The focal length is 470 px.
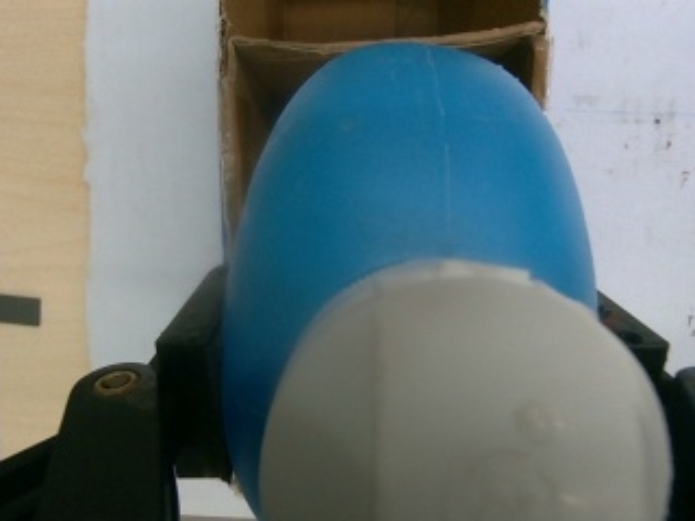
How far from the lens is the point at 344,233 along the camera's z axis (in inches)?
2.83

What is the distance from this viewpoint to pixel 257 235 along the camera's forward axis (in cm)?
8.0

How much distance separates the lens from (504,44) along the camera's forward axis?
0.478 ft

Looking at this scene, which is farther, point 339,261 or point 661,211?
point 661,211

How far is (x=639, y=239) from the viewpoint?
0.317 m

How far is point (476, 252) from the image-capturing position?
0.231 ft

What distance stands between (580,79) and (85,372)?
39.7 centimetres

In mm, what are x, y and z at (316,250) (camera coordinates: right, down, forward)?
(-5, -1, 72)

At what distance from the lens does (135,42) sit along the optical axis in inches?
11.66

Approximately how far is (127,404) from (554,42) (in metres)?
0.323

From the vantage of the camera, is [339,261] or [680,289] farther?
[680,289]

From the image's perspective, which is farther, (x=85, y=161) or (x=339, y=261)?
(x=85, y=161)

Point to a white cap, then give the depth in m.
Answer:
(463, 396), 0.055 m

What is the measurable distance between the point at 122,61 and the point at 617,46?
31.7cm

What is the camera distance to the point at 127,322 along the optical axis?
1.057ft

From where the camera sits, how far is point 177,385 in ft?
0.273

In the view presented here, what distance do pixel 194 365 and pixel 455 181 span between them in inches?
2.14

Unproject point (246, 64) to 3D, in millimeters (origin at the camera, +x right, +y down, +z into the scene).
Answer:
(-33, -63, 151)
